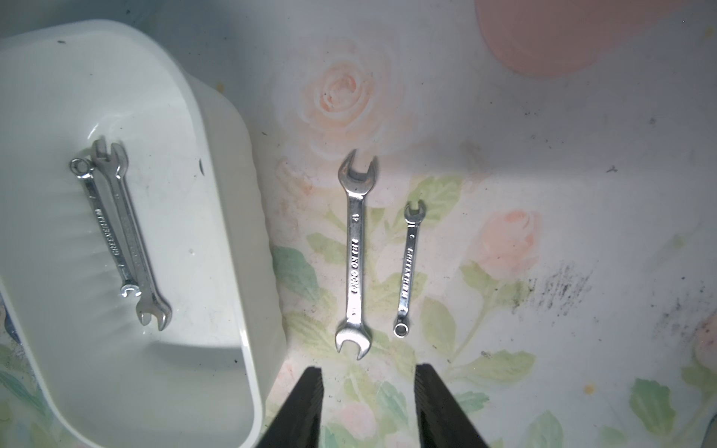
Operator: With depth held fixed, what translation aligns the gripper with the large wrench seen at (110, 161)? I need it in cm. Return JSON. Count right and down as positive.
Robot: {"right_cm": -20.4, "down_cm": -4.4}
Operator: With depth held fixed, what translation aligns the gripper with the mid open-end wrench seen at (357, 182)? I need it in cm. Return JSON. Count right and down as positive.
Robot: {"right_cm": -0.4, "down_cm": -3.6}
Operator: With depth held fixed, what translation aligns the gripper with the slim stamped-steel wrench seen at (80, 165)? I need it in cm. Return JSON. Positive means right and down.
Robot: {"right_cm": -22.5, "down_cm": -4.2}
Operator: How far from the camera would you say the large wrench seen at (110, 161) is? I need it in cm. Return JSON.
Robot: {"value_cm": 20.3}
